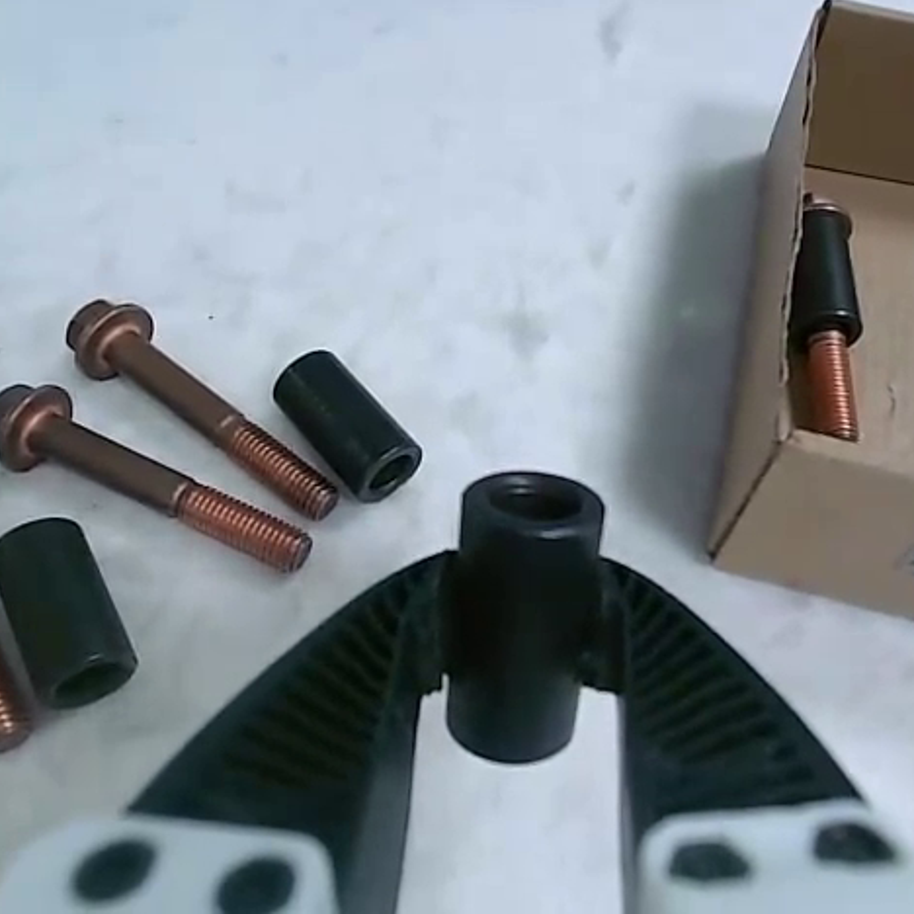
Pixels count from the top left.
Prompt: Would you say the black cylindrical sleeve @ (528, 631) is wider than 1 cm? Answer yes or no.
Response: yes

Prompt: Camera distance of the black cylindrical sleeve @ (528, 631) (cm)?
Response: 11.8 cm

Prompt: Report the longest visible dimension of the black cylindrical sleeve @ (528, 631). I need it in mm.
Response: 41 mm

